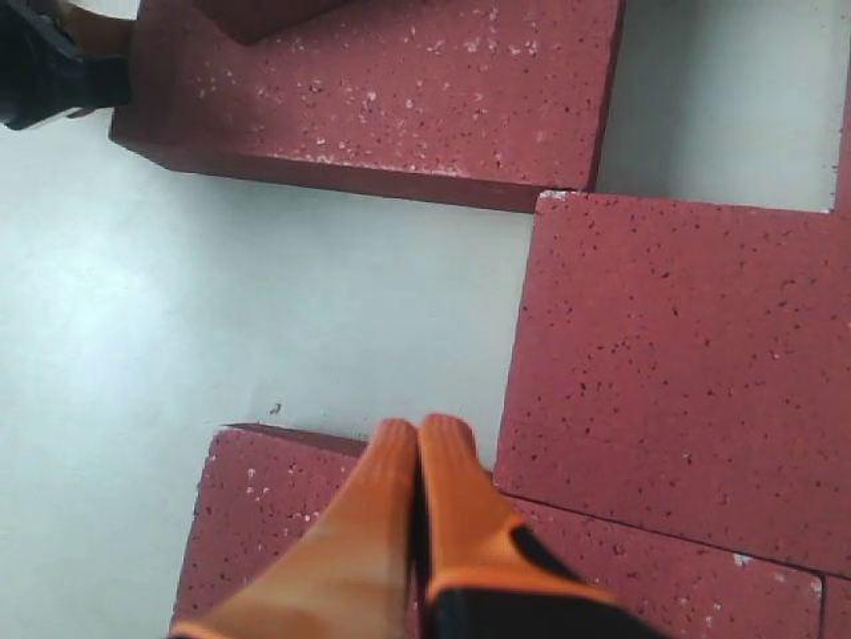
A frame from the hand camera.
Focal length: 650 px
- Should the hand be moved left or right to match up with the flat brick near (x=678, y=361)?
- From the hand's current position, the flat brick near (x=678, y=361) is to the right.
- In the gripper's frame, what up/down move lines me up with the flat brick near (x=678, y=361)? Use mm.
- In gripper coordinates, the vertical correction needed to align with the flat brick near (x=678, y=361) is 35 millimetres down.
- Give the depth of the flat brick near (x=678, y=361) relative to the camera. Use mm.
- Seen from the camera, the flat brick near (x=678, y=361) lies at a depth of 238 millimetres.
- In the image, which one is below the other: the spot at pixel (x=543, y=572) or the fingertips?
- In the image, the spot at pixel (x=543, y=572) is below the fingertips.
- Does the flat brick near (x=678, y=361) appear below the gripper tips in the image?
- No.
